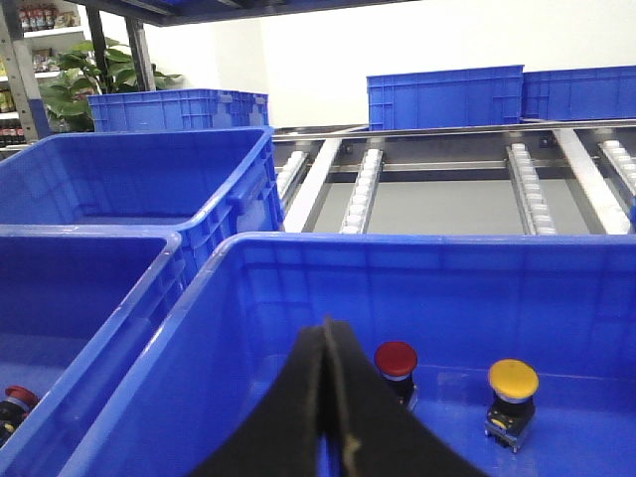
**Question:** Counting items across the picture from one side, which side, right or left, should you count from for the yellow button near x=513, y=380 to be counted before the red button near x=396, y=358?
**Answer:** right

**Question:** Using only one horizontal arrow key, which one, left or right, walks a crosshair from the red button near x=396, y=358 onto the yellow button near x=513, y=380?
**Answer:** right

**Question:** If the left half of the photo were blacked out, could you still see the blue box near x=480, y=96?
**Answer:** yes

